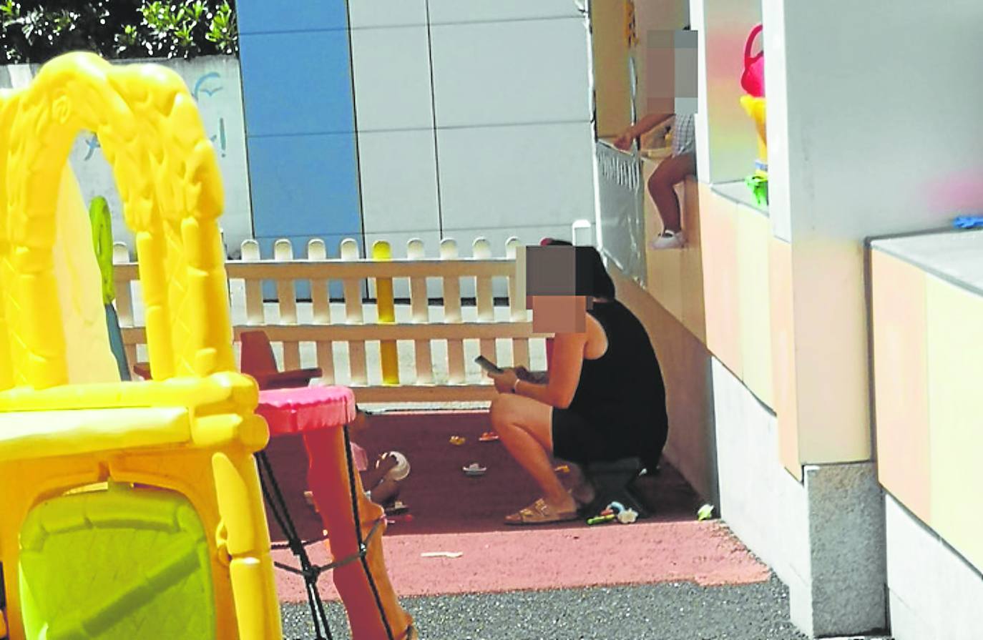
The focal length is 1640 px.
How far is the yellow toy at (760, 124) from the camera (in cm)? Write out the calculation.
Edges: (756, 96), (757, 172)
Real size ≈ 29.8 cm
Size in the image = √((757 - 756)² + (172 - 96)²) = 76 px
Depth = focal length × real size / size in the image = 1640 × 29.8 / 76 = 643.1 cm
